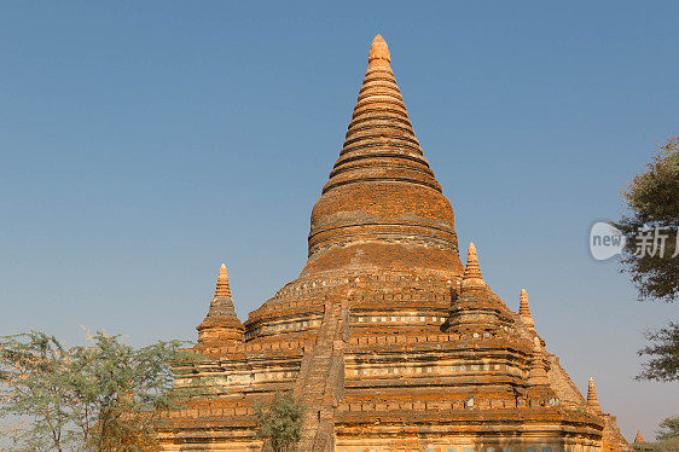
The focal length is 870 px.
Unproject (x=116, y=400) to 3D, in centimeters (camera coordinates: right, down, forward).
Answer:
(-613, 481, 2416)

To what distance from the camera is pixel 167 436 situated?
104ft

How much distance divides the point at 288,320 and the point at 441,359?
28.5 ft

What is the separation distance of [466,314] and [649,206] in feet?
42.7

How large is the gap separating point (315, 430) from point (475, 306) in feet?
31.6

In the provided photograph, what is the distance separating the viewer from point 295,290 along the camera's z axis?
4238 cm

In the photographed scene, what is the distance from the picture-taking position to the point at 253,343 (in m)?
37.7

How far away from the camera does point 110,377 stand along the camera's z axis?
2397 cm

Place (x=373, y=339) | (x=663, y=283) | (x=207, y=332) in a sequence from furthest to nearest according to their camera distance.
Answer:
1. (x=207, y=332)
2. (x=373, y=339)
3. (x=663, y=283)

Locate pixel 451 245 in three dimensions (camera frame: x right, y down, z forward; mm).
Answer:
(5899, 1055, 45694)

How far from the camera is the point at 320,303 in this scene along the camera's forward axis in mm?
38979

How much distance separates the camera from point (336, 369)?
3350 centimetres

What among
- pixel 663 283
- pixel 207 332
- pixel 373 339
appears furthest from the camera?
pixel 207 332

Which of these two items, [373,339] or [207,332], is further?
[207,332]

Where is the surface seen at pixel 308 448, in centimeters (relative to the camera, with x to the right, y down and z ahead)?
(-103, 747, 2910)

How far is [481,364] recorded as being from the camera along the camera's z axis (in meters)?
33.3

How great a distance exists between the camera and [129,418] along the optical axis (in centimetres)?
2486

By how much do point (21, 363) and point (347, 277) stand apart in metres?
18.2

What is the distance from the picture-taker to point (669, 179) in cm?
2301

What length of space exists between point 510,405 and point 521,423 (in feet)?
3.35

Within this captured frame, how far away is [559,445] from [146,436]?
42.3 ft

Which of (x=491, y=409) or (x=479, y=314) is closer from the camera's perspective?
(x=491, y=409)

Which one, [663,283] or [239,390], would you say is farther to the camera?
[239,390]
